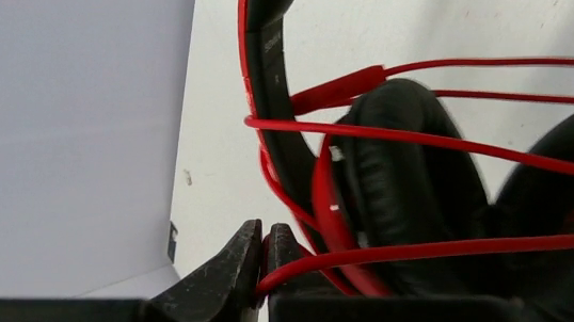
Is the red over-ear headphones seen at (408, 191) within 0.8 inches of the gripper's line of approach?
No
